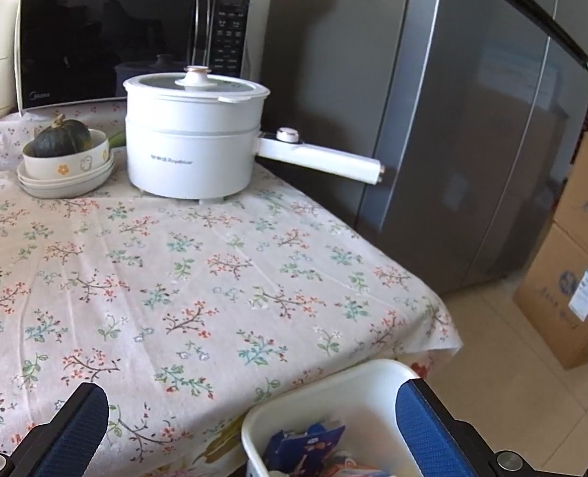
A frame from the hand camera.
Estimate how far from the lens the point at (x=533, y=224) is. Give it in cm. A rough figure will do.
113 cm
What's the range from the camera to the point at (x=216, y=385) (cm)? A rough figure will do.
29 cm
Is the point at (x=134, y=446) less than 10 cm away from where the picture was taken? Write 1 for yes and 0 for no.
0
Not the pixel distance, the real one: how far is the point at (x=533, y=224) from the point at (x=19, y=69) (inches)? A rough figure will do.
60 in
